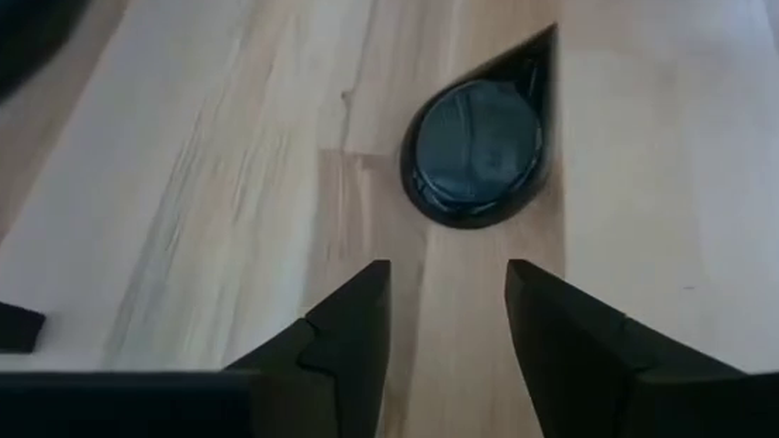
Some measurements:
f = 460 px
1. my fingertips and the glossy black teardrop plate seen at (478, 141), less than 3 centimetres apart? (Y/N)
N
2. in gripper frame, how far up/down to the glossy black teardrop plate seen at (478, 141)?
up 2.5 centimetres
